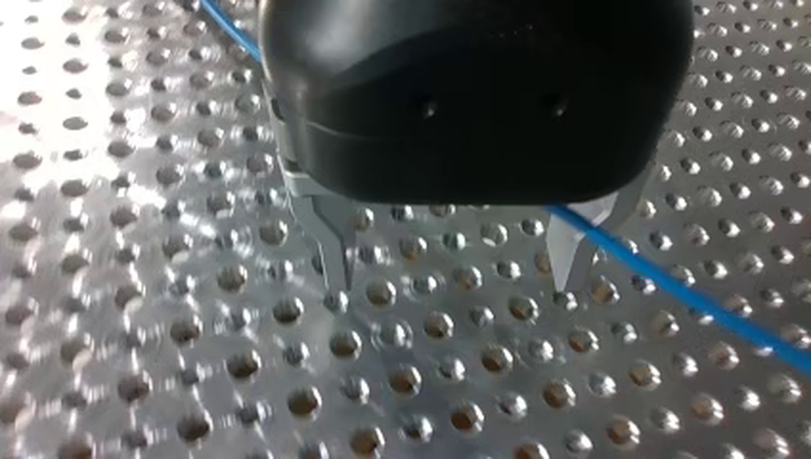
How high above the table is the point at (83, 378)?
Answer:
0.000 metres.
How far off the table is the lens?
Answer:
0.162 metres.
